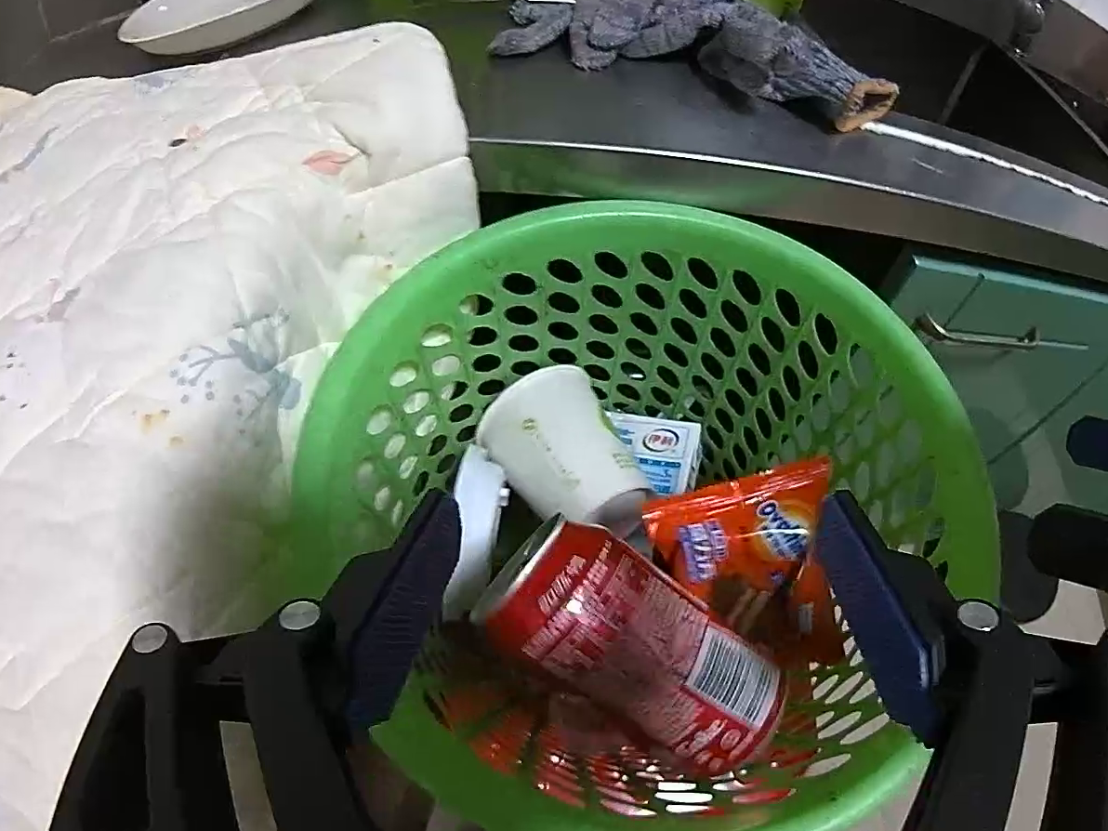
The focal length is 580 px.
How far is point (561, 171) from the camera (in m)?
0.255
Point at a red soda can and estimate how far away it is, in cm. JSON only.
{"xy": [635, 630], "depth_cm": 17.1}
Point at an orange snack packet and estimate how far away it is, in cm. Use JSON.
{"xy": [755, 539], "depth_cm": 22.5}
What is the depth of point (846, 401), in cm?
28.1
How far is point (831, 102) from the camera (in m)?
0.283
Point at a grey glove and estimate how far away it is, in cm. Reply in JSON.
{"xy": [690, 36], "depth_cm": 29.0}
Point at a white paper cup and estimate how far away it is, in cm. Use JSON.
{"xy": [561, 436], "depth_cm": 28.0}
